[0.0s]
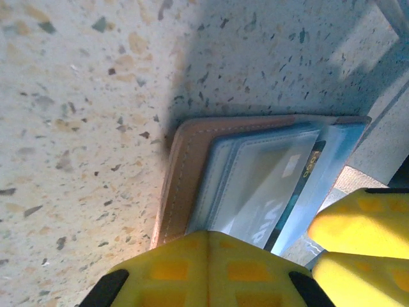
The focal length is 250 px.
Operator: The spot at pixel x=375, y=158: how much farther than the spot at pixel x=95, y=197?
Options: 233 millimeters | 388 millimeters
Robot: 233 millimeters
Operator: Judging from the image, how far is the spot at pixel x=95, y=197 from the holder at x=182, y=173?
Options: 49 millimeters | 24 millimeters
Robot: 24 millimeters
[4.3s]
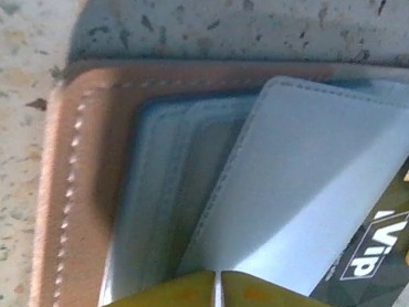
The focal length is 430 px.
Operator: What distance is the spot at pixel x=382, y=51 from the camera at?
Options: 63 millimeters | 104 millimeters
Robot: 104 millimeters
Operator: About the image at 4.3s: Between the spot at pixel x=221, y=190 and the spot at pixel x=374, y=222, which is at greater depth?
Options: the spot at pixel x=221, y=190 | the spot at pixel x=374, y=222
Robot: the spot at pixel x=374, y=222
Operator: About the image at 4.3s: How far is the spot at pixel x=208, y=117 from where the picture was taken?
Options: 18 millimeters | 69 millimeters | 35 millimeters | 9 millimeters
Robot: 69 millimeters
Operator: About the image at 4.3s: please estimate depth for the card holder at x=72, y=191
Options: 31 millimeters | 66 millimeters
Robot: 66 millimeters
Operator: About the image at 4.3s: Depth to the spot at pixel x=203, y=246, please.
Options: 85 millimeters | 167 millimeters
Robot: 85 millimeters
